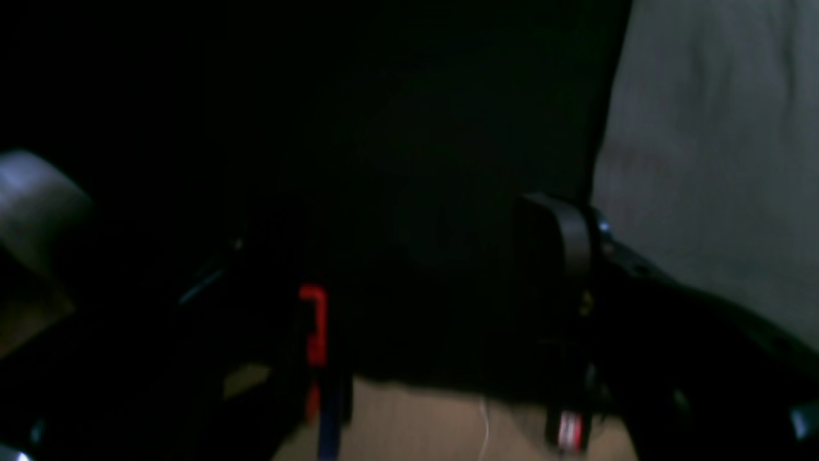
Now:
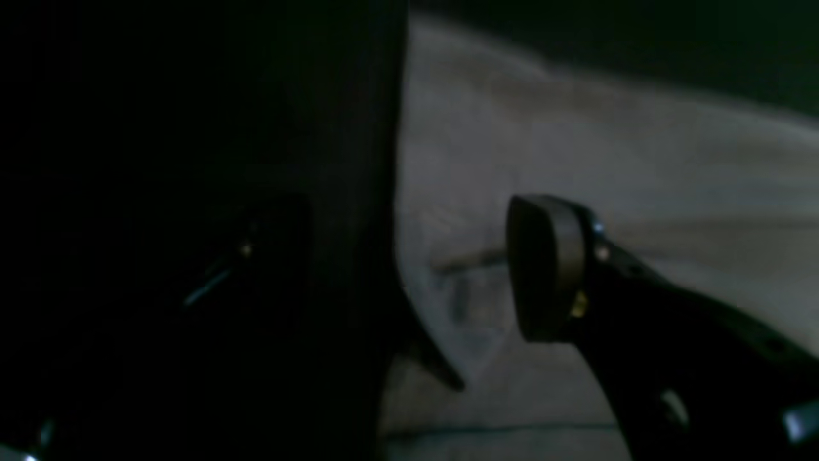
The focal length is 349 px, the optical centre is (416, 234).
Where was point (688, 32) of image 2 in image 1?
out of view
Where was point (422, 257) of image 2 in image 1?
[632, 107]
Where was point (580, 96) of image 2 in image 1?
out of view
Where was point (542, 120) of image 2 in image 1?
out of view
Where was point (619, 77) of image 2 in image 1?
out of view
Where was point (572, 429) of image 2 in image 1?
[781, 282]
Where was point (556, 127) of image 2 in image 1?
out of view
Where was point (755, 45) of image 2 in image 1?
out of view
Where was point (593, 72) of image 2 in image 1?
out of view
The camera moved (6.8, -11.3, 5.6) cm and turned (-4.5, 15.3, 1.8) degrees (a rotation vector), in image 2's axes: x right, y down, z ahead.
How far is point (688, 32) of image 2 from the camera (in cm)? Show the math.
Match in image 1: out of view, so can't triangulate
Estimated depth: about 18.5 cm
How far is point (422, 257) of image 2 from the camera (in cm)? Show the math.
Match in image 1: (632, 107)
Lens distortion: small
Corrected for the turn = (632, 107) rotated by (4.5, -15.3, -1.8) degrees = (519, 87)
Parallax in y = 87 - 257 = -170 px
Pixels from centre = 87 - 234 = -147 px
Depth = (focal length * move down - pixels from centre * move ahead) / parallax = (349 * (-11.3) - (-147) * 5.6) / (-170) = (-3943.7 - (-823.2)) / (-170) = -3120.5 / (-170) = 18.4 cm
